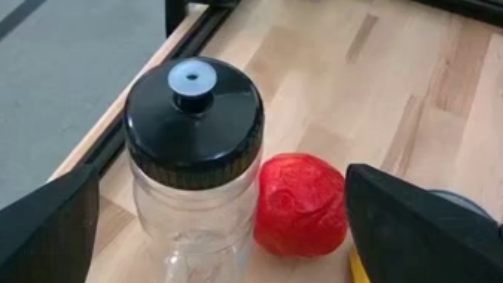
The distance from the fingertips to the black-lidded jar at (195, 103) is 10.4 cm.
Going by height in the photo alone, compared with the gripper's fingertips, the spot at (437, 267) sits lower.
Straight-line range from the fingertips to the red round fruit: 25.1 cm.
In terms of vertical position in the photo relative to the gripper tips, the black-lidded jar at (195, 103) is further up.
